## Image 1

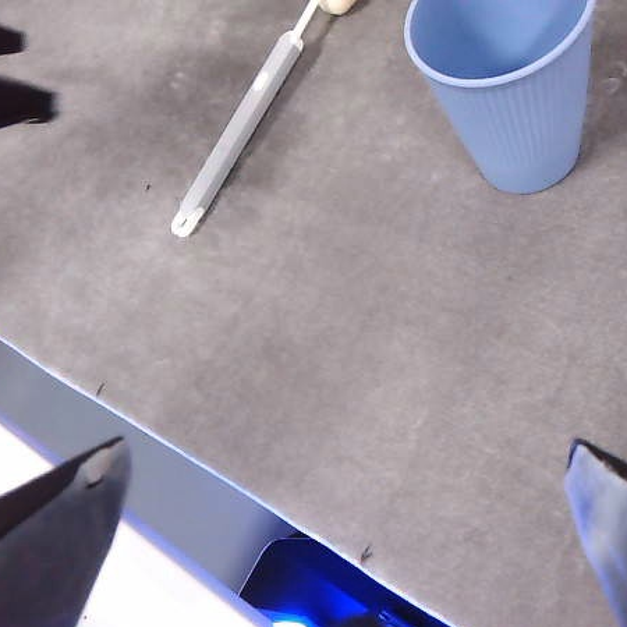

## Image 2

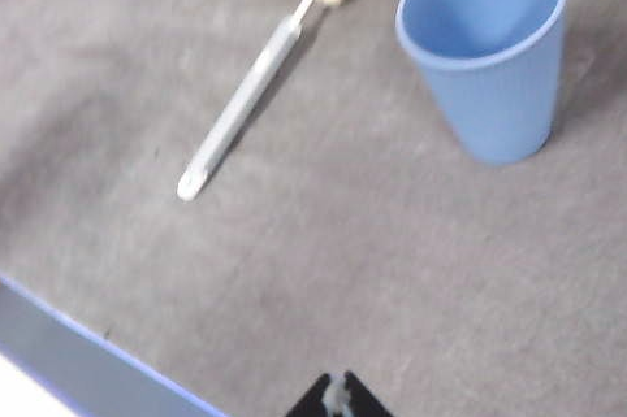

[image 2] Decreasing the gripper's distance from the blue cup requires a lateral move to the right.
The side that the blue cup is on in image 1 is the right.
